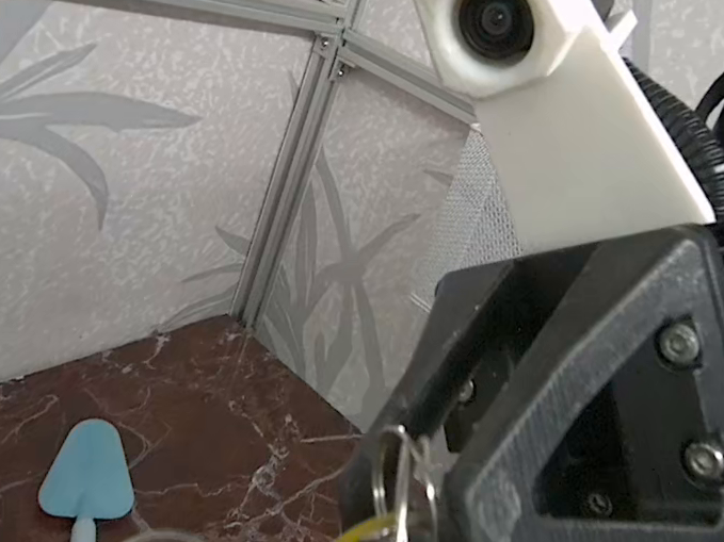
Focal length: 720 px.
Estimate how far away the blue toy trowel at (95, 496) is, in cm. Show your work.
Physical size ≈ 7.4 cm
Edge pixels: (49, 471), (129, 514)
Size in pixels = √((129 − 49)² + (514 − 471)²) = 91 px
Depth = focal length × physical size ÷ size in pixels = 720 × 7.4 ÷ 91 = 58.5 cm
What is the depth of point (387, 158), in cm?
84.9
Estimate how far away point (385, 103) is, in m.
0.85
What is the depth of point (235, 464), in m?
0.70
